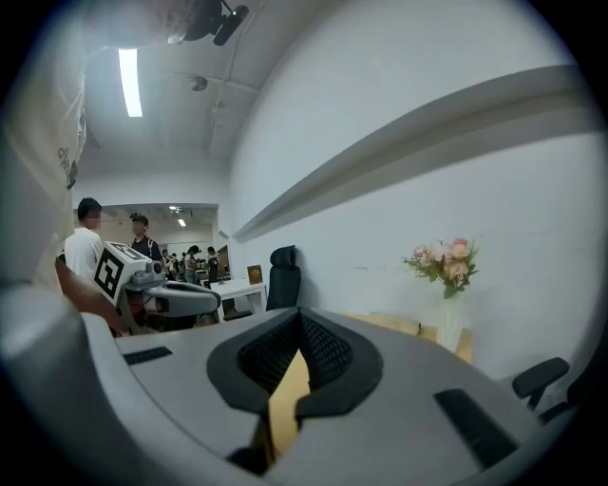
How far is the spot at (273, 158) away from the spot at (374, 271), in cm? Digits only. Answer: 103.0
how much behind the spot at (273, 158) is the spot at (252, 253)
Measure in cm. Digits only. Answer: 101.8
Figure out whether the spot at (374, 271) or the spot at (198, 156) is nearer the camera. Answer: spot at (374, 271)
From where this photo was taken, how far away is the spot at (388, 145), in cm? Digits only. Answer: 48.7
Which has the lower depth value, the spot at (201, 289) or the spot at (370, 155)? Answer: spot at (201, 289)
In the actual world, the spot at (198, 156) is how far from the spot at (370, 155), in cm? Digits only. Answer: 326.7
